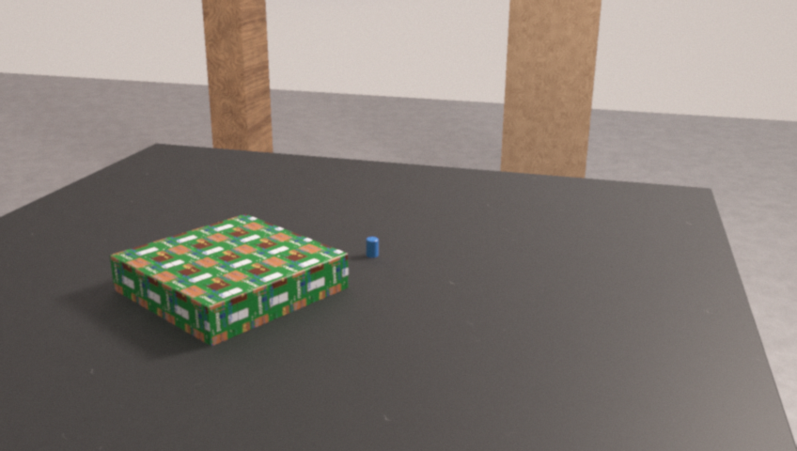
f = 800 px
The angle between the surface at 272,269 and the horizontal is 0 deg.
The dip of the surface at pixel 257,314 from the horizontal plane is 90 deg.
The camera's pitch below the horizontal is 21 deg.
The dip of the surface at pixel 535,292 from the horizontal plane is 0 deg.
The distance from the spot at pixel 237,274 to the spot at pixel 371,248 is 23.5 centimetres.
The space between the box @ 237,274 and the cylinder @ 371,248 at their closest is 9.1 centimetres.
